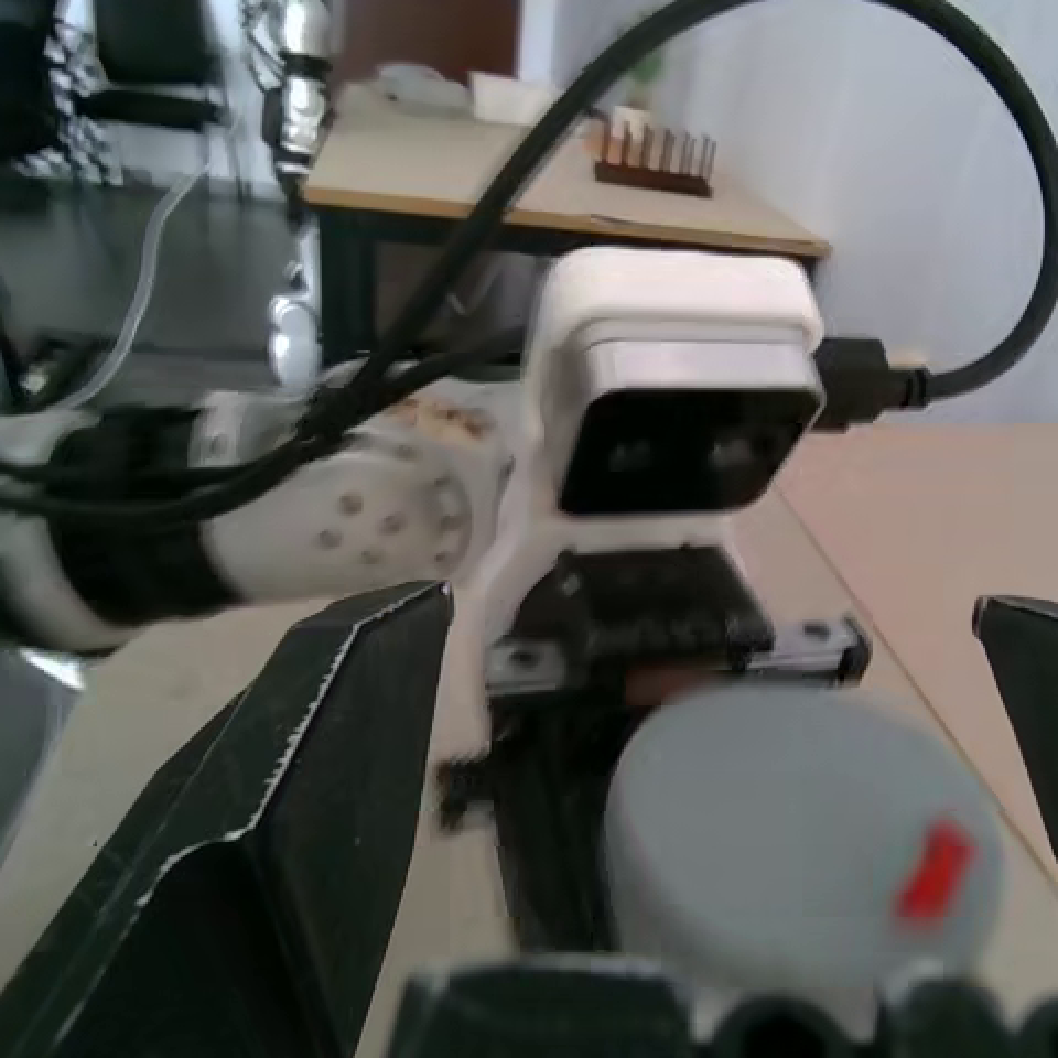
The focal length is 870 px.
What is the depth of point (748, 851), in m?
0.10
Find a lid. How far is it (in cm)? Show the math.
Pixel: (807, 849)
Endpoints: (611, 778), (996, 912)
Size in pixels = √((996 − 611)² + (912 − 778)²) = 408 px
Physical size ≈ 4.8 cm
Distance = focal length × physical size ÷ size in pixels = 870 × 4.8 ÷ 408 = 10.2 cm
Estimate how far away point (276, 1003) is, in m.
0.06
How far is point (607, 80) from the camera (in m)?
0.15
